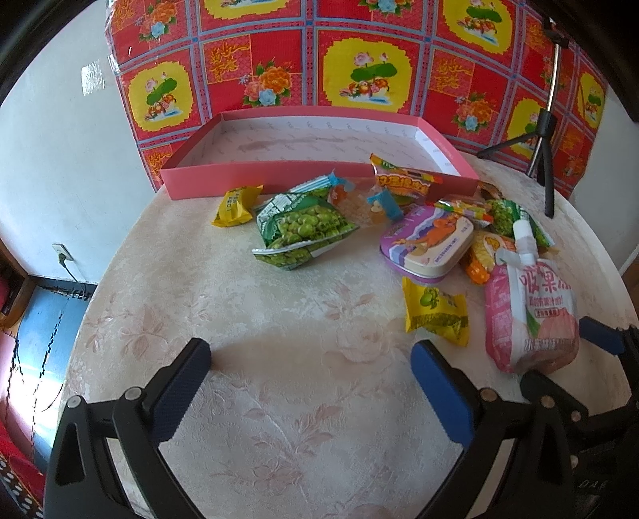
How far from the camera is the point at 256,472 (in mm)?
77

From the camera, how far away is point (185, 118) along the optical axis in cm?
27.4

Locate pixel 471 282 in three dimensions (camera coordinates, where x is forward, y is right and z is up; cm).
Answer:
(13.7, 10.8, -0.7)

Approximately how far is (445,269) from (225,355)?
0.415 ft

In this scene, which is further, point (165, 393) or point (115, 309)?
point (115, 309)

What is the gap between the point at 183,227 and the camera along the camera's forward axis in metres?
0.168

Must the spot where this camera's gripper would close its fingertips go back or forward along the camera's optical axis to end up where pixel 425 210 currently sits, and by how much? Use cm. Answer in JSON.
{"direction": "forward", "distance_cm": 2.4}

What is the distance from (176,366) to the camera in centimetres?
8.0

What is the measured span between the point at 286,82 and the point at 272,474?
0.370 meters

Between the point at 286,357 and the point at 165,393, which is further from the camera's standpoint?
the point at 286,357

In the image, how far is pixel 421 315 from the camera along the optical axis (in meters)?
0.110

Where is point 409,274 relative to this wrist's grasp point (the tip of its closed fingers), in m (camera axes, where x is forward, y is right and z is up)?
(0.002, 0.058, 0.034)

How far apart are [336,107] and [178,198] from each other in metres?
0.230

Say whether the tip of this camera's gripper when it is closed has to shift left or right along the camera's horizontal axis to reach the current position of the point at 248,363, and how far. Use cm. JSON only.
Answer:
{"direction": "left", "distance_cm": 2.9}

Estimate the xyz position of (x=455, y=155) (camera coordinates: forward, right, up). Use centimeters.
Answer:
(20.1, 15.2, 12.2)

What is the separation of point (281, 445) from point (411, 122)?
0.371 meters

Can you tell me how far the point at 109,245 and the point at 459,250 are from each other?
2.422 feet

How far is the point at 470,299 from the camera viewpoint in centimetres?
13.0

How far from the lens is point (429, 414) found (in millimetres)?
91

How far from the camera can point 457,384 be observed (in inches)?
2.66

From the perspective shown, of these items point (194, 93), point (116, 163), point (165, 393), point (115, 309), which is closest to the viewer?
point (165, 393)

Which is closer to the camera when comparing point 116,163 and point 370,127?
point 370,127

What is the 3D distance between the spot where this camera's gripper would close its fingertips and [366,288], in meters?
0.042

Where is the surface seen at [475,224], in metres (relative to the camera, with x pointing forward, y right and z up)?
(0.142, 0.117, 0.033)

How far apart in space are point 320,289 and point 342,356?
40 mm

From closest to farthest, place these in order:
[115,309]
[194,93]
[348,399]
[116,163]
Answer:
[348,399] → [115,309] → [194,93] → [116,163]

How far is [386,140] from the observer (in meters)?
0.270
